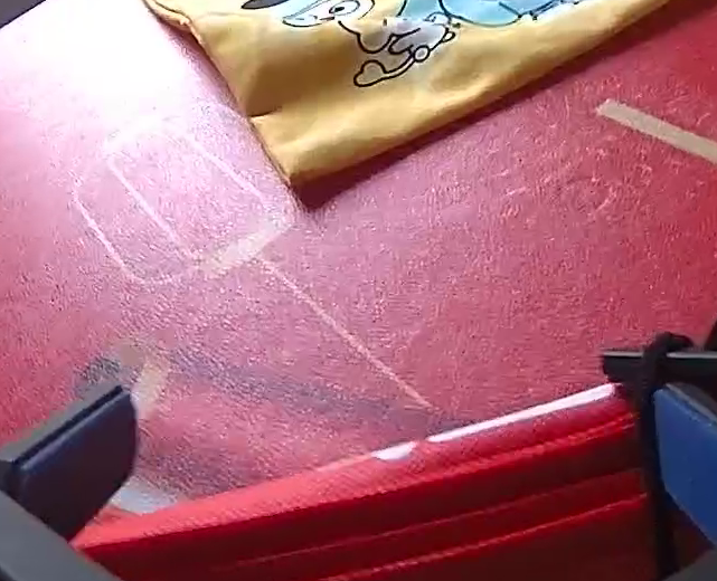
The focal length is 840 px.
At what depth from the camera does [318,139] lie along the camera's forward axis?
346 millimetres

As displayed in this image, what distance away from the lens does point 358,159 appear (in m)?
0.339

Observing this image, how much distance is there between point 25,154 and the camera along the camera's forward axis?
0.454 m

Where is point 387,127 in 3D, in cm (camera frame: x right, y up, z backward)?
(1.2, 6.7, -34.2)

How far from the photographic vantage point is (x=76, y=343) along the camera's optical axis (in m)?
0.318

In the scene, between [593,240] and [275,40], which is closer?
[593,240]

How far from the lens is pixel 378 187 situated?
0.325m

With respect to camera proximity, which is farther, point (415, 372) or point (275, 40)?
point (275, 40)

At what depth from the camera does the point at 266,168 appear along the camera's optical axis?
0.362 metres

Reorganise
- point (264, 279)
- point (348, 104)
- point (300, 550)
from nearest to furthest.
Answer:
point (300, 550), point (264, 279), point (348, 104)

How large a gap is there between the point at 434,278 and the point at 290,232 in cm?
7.0

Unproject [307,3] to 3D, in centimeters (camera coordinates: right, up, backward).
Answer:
(-3.1, 16.8, -47.1)

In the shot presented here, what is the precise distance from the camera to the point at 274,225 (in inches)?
13.04

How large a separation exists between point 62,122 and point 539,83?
0.283 m

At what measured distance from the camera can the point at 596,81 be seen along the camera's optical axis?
33.1cm

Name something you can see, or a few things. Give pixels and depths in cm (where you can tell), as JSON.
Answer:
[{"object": "red table cloth", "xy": [277, 276], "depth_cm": 30.8}, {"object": "red shopping bag", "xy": [389, 534]}]

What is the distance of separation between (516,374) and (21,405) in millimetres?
186
